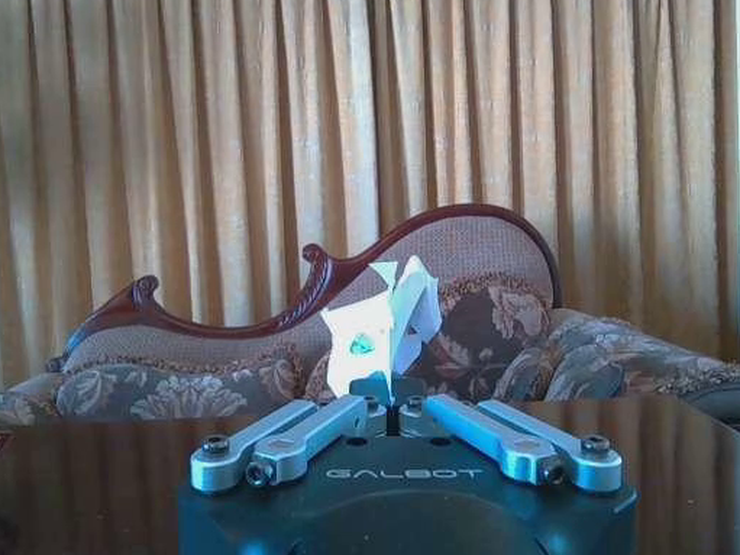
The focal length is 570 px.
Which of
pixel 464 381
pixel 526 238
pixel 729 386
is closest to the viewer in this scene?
pixel 729 386

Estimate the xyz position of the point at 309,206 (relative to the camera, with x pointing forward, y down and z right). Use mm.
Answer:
(2372, -299, -256)

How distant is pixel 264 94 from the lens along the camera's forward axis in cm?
232.8

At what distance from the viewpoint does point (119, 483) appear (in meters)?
0.534

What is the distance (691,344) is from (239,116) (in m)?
2.165

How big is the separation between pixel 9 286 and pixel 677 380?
8.153 ft

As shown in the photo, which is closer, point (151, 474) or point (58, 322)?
point (151, 474)

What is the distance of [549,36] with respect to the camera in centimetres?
237.4

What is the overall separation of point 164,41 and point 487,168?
1.465 metres

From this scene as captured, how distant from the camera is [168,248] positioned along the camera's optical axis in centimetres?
237.8

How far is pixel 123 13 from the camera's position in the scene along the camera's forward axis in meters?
2.282

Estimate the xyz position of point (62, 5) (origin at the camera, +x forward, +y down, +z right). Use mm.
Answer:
(2267, -1132, -1275)

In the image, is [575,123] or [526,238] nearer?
[526,238]

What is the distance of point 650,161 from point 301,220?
5.005 feet

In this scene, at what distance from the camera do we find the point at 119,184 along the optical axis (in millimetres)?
2362

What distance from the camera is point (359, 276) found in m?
1.883

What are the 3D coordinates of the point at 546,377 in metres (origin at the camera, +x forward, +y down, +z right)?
(1.298, 0.226, 0.399)

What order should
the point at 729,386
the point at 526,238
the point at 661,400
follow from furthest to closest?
1. the point at 526,238
2. the point at 729,386
3. the point at 661,400

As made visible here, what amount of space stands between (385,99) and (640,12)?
3.775ft

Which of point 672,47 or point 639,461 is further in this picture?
point 672,47

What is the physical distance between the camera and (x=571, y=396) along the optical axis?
1.087m

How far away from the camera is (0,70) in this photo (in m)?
2.283

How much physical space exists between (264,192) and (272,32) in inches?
26.12
